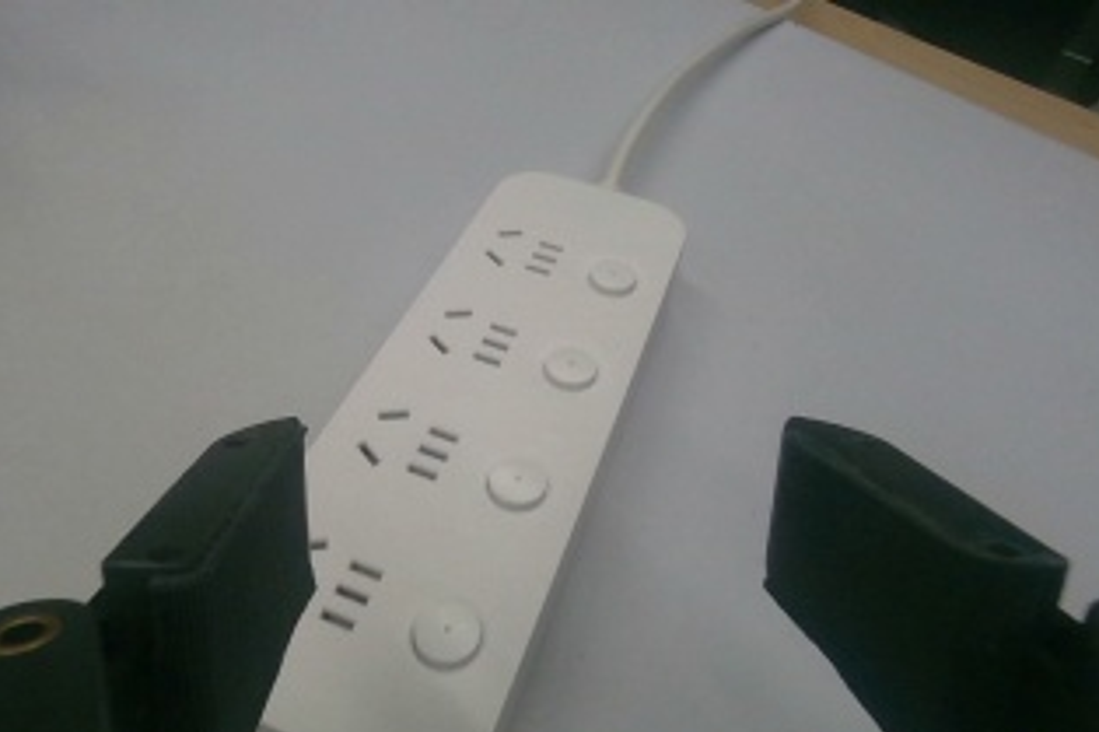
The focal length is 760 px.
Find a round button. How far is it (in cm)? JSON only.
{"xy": [446, 625], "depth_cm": 15.9}
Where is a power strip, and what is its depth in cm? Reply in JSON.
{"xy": [460, 446], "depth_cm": 19.0}
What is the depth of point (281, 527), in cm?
8.8
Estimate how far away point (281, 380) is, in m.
0.24
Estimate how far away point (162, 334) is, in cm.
25.1
